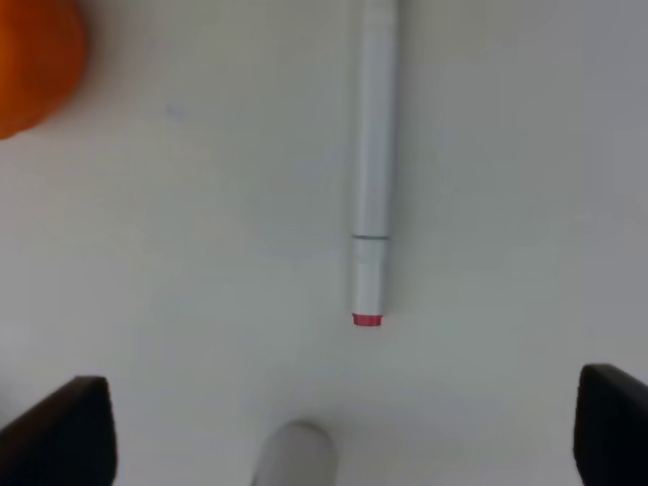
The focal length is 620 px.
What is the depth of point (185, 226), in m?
0.264
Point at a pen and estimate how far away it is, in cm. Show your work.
Pixel: (374, 163)
Endpoints: (355, 162), (393, 163)
Size in the image = sqrt((393 - 355)**2 + (163 - 162)**2) = 38 px
Real size ~ 1.6 cm
Distance from the camera = focal length * real size / size in the image = 620 * 1.6 / 38 = 26.1 cm
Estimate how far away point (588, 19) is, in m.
0.253
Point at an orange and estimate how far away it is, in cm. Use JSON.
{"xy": [30, 61], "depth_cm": 20.7}
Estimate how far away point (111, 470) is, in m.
0.119
